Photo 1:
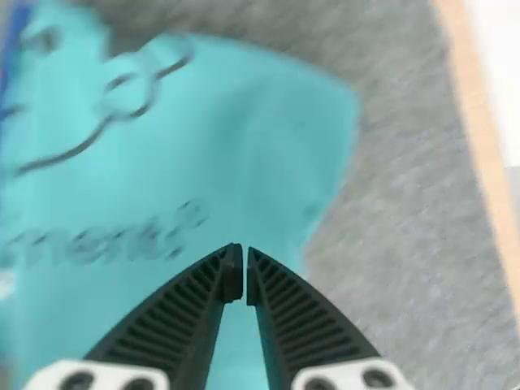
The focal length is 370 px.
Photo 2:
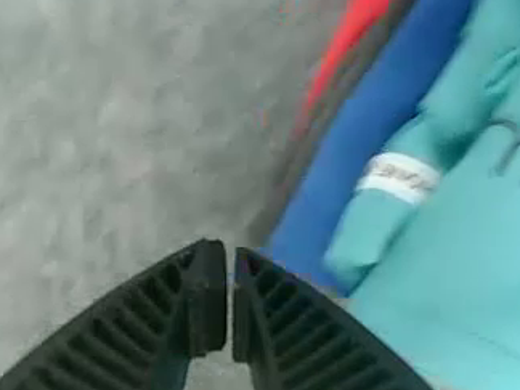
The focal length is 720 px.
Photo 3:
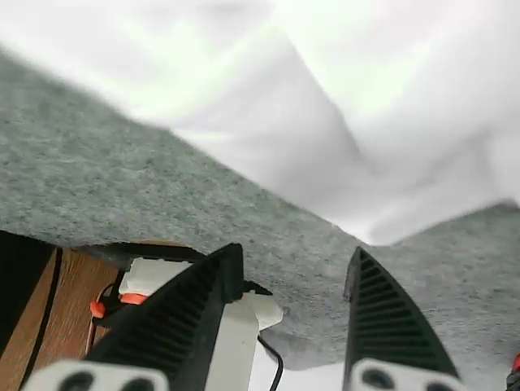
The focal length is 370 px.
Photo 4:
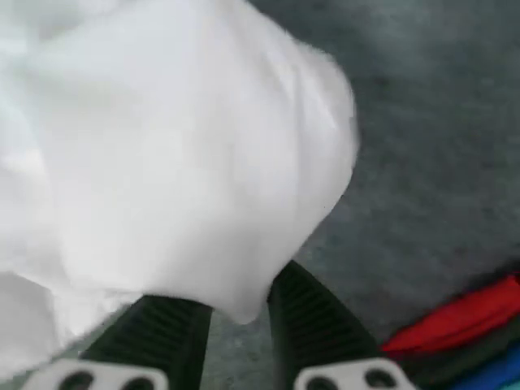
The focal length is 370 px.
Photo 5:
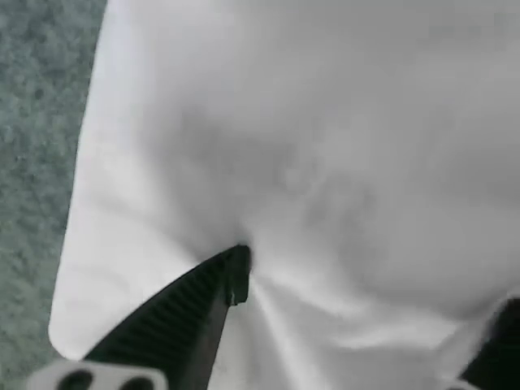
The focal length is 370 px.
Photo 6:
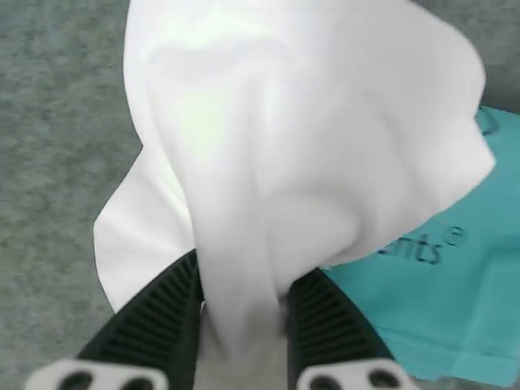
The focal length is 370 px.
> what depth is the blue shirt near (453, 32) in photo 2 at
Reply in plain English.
Roughly 16.8 centimeters.
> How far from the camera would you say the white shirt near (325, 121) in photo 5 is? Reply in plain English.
Its depth is about 10.8 centimeters.
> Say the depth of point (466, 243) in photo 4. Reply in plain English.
Roughly 21.2 centimeters.
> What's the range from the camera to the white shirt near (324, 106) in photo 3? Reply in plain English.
9.5 centimeters or so.
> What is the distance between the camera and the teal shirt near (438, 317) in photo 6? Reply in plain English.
Somewhere near 21.6 centimeters.
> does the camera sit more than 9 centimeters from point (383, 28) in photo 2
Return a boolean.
true
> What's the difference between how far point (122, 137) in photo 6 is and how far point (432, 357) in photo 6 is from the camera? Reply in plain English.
It's 5.7 centimeters farther away.
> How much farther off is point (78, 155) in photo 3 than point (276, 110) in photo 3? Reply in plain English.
by 3.1 centimeters
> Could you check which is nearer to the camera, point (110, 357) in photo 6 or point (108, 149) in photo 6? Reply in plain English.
Point (110, 357) in photo 6 is the nearer one.
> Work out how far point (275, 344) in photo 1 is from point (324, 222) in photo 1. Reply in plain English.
I'd say 17.5 centimeters.
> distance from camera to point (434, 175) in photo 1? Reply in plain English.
Approximately 27.9 centimeters.
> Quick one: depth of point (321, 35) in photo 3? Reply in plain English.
7.9 centimeters from the camera.
